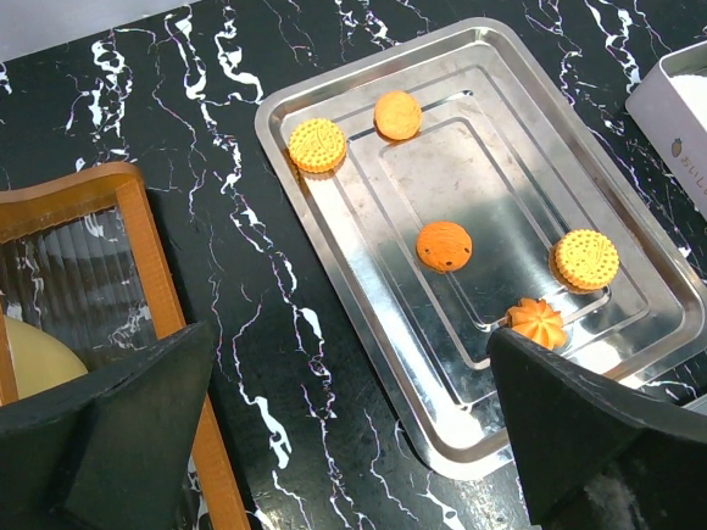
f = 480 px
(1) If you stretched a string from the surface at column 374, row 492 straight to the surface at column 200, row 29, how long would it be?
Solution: around 435 mm
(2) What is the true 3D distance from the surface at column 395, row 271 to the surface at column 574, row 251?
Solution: around 141 mm
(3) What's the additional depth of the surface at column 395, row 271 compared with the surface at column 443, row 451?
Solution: around 51 mm
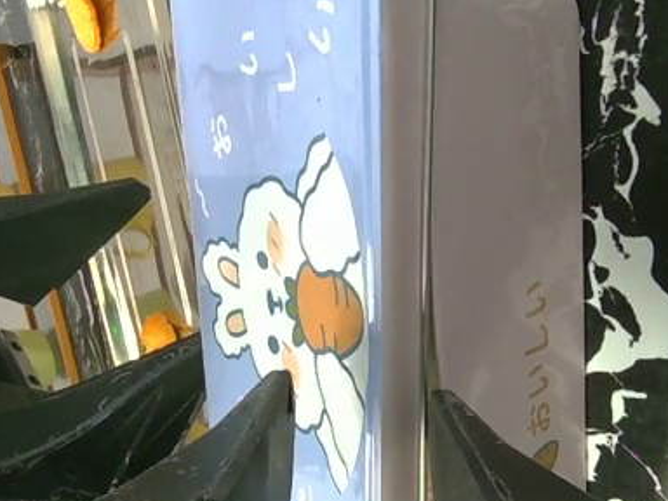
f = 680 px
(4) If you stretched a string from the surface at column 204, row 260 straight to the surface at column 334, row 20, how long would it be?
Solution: around 113 mm
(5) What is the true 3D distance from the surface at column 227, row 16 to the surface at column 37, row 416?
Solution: around 135 mm
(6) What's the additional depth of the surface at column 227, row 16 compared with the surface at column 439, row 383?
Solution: around 39 mm
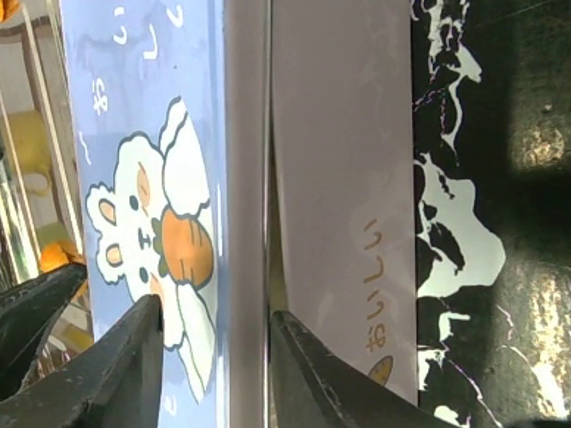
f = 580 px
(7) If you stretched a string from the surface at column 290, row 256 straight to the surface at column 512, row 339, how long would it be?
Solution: around 66 mm
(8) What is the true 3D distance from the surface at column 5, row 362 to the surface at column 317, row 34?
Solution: around 184 mm
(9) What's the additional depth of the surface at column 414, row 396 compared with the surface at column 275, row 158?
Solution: around 48 mm
